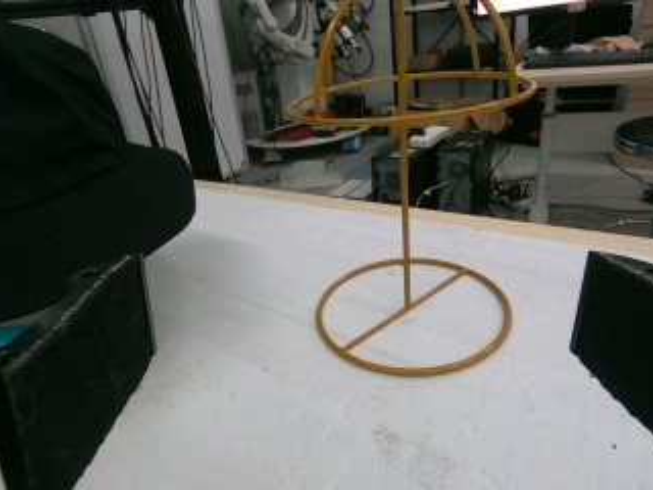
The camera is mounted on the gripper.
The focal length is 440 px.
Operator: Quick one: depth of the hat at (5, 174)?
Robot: Somewhere near 10.5 inches.
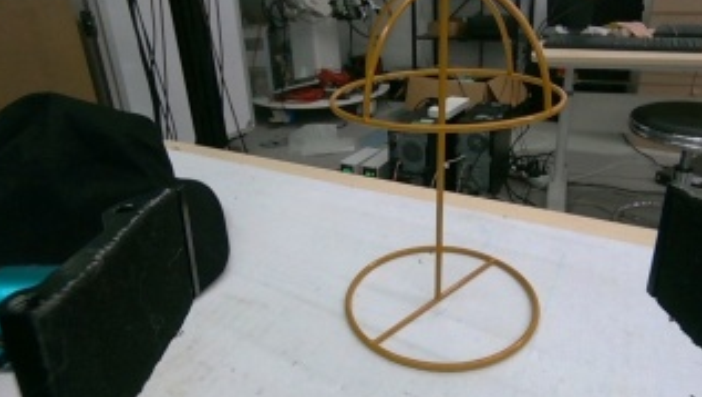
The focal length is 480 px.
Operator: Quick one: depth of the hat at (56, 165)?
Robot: Somewhere near 15.6 inches.
